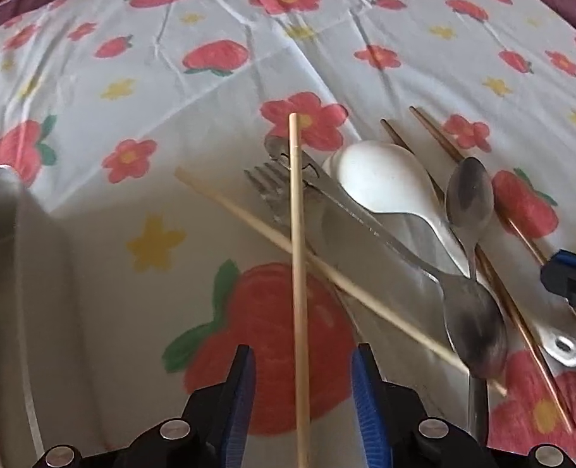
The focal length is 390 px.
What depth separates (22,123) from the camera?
0.247m

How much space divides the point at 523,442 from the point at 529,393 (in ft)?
0.080

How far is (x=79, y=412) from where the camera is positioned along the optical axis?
130 mm

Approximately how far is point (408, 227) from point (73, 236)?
18.3 centimetres

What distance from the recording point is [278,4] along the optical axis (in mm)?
319

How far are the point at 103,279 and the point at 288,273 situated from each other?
3.72 inches

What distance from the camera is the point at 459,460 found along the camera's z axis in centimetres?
6.3

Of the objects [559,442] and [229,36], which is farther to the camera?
[229,36]

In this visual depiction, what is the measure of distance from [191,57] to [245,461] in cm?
27.4

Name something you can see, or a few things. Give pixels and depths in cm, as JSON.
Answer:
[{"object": "grey rectangular tray", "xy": [40, 233], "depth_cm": 15.3}, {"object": "white ladle", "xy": [387, 182], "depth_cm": 18.5}, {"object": "flowered tablecloth", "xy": [192, 18], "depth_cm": 31.1}, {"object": "metal fork", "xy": [264, 192], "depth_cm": 20.5}]

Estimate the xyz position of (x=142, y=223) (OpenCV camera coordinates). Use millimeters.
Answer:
(-78, -6, 198)

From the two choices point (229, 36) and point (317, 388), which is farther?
point (229, 36)

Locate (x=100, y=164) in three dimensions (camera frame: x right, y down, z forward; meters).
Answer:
(-0.117, -0.045, 0.221)

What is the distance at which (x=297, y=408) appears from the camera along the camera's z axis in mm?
149

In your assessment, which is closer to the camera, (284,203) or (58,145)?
(284,203)

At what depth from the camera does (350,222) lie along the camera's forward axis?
19.7 cm

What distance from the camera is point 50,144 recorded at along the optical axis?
0.233 meters

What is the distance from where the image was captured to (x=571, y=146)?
0.237 meters
